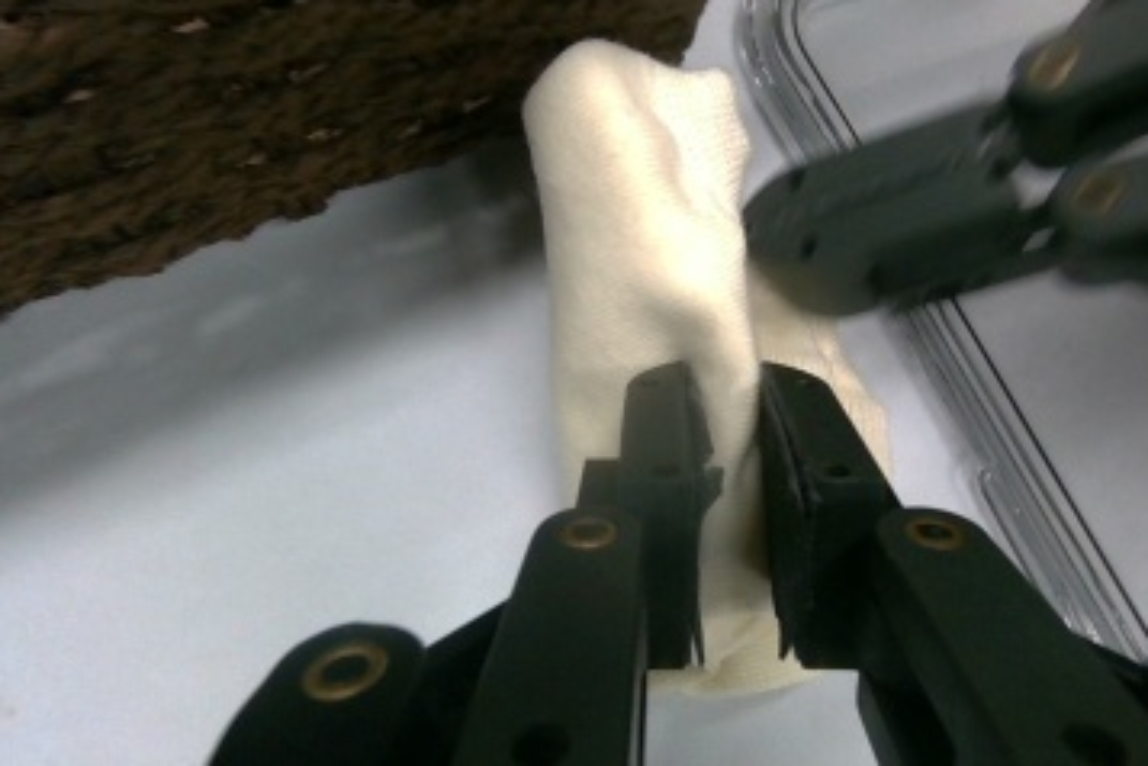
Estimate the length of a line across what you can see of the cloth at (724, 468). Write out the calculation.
Physical size ~ 9.0 cm
Edge pixels: (684, 71), (747, 689)
Size in the image = sqrt((747 - 684)**2 + (689 - 71)**2) = 621 px
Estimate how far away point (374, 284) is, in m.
0.128
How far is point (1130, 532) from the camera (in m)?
0.152
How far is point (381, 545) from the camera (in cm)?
11.8
